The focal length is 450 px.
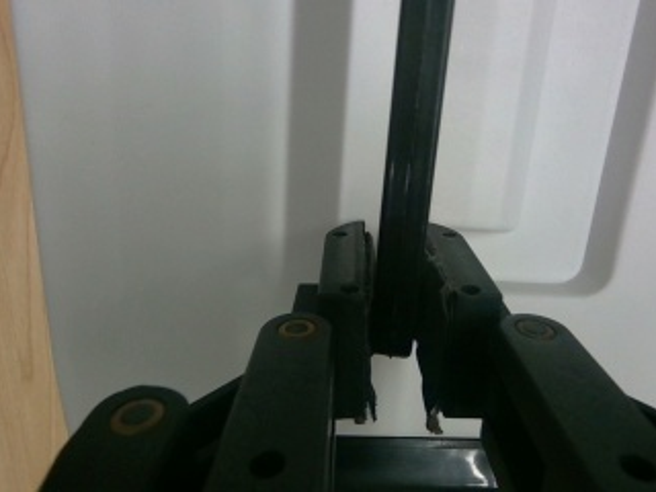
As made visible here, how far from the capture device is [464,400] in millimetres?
78

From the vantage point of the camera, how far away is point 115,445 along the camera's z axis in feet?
0.182

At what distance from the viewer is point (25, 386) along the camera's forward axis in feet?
0.918

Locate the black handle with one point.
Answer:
(411, 185)

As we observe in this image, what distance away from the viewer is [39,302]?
265 mm

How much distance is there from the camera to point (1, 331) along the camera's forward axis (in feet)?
0.885

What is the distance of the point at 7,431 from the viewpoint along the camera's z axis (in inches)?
11.36

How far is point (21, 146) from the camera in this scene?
0.793ft

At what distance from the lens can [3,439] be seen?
29.0cm
